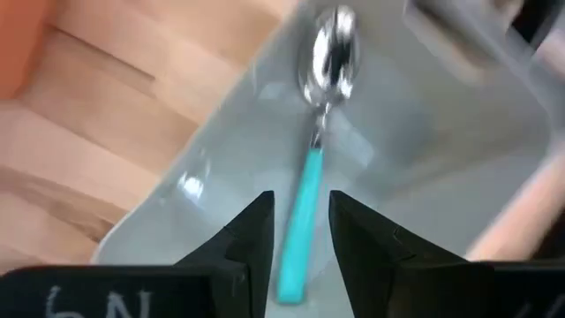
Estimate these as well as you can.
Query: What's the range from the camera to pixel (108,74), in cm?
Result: 18.7
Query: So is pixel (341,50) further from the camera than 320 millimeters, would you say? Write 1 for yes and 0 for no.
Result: 0
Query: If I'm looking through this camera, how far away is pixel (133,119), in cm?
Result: 19.2
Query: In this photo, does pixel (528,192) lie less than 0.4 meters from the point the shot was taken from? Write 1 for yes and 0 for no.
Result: 1
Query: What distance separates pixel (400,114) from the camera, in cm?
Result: 20.4
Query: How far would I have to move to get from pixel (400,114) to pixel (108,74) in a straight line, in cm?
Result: 20.1
